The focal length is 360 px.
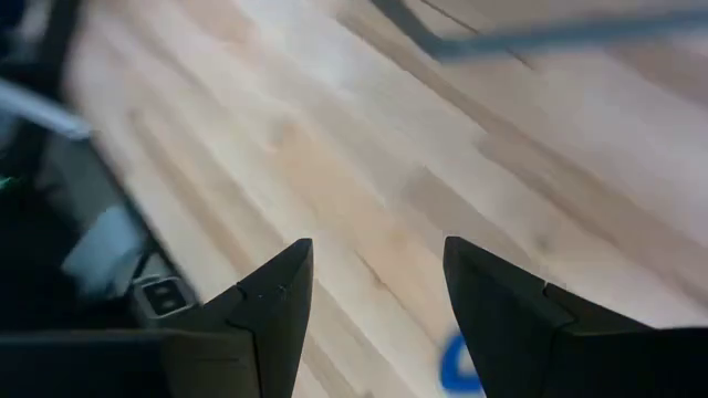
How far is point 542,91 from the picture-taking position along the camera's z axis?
21.8 cm

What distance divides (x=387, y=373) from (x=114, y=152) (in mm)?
459

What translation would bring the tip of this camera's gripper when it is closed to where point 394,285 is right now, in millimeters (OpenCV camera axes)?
(21, 49, 167)

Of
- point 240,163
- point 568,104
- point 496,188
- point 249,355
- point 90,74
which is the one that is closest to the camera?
point 249,355

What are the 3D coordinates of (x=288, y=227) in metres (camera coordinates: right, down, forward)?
(-0.059, 0.027, 0.330)

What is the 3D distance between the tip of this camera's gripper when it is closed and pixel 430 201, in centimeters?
15.6

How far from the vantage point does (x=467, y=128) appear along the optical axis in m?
0.24

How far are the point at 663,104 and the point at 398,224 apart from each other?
0.17 metres

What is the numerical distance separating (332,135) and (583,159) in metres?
0.18

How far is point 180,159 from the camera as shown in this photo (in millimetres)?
412

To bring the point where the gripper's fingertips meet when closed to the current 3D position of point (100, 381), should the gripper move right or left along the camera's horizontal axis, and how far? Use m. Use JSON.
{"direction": "left", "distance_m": 0.035}

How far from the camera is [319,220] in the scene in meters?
0.31

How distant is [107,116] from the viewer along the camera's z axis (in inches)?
19.58

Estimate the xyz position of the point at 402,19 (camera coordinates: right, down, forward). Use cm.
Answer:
(3.6, -13.0, 26.3)

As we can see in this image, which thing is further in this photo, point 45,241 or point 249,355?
point 45,241

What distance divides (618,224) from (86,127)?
0.65 m

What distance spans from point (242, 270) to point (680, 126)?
0.35 metres

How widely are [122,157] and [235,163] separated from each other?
22.5 centimetres

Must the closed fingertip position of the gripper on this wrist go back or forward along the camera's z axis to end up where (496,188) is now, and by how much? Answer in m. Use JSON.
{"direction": "forward", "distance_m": 0.125}

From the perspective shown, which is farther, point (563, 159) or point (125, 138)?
point (125, 138)

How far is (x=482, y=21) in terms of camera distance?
9.18 inches

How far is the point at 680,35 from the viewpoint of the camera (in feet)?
0.60

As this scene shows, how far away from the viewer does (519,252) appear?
0.23 m

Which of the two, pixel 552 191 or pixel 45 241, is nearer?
pixel 552 191

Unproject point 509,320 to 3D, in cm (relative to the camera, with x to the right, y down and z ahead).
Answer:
(3.2, 2.5, 7.3)

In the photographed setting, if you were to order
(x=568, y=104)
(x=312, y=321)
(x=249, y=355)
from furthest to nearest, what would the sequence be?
(x=312, y=321), (x=568, y=104), (x=249, y=355)

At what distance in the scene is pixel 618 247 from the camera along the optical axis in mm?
201
